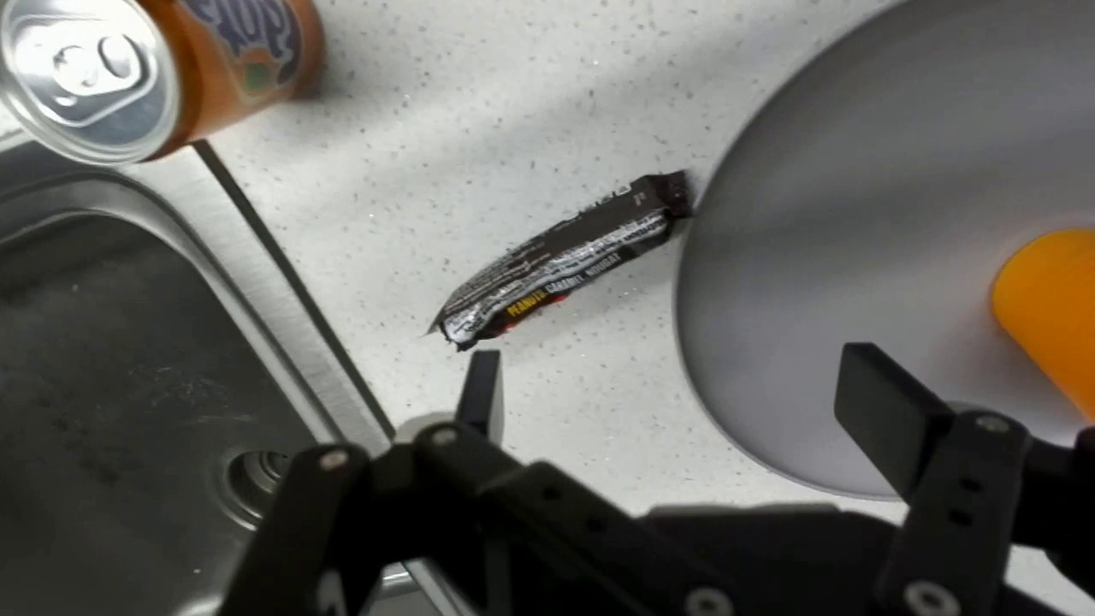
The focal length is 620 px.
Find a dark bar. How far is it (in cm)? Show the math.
Location: (560, 260)
Edge pixels: (434, 331), (690, 188)
Span in pixels = √((690 - 434)² + (331 - 188)²) = 293 px
True span ≈ 13.4 cm
Depth = focal length · true span / span in pixels = 620 · 13.4 / 293 = 28.4 cm
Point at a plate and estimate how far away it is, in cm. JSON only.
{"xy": [796, 292], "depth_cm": 30.1}
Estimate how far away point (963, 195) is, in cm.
27.6
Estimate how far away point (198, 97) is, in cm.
17.8
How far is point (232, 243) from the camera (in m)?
0.30
